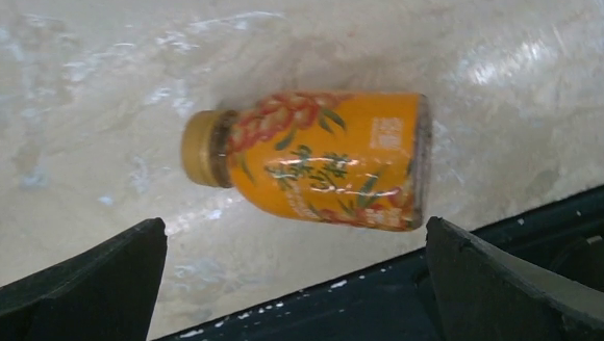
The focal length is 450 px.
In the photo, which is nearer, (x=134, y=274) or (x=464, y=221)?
(x=134, y=274)

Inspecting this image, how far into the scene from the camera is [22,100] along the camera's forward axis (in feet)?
0.855

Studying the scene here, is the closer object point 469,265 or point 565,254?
point 469,265

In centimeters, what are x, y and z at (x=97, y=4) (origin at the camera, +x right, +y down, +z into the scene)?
(-10.7, -8.7, 23.5)

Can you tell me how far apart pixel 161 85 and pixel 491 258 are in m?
0.201

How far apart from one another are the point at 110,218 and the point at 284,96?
0.503 ft

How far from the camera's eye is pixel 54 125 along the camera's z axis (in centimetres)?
26.5

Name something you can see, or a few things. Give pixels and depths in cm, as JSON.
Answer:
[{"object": "short orange bottle", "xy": [318, 159], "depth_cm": 18.7}]

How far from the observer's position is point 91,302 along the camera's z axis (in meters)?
0.094

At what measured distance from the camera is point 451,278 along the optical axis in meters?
0.124

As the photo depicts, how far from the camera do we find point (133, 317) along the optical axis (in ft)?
0.375

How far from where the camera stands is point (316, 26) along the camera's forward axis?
230 millimetres

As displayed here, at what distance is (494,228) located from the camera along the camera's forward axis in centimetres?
26.2

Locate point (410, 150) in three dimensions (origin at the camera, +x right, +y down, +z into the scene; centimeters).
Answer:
(4.2, -0.8, 17.6)

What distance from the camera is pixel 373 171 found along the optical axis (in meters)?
0.180

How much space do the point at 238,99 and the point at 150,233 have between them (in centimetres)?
13.3

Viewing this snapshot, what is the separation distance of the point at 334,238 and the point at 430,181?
2.63 inches

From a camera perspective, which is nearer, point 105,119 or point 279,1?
point 279,1
